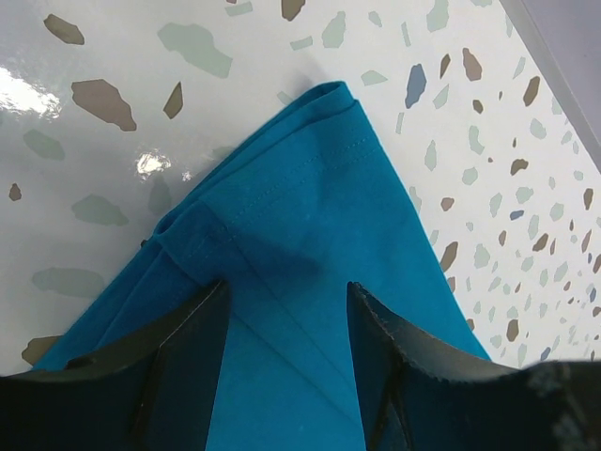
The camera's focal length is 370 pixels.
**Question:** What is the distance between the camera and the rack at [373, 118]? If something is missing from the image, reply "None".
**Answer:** None

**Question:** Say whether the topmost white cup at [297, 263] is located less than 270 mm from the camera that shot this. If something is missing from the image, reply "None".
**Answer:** None

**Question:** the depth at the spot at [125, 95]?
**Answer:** Around 121 mm.

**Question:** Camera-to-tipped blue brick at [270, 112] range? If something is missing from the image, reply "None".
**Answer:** None

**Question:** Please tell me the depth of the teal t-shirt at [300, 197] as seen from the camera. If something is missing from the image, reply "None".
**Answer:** Around 157 mm.

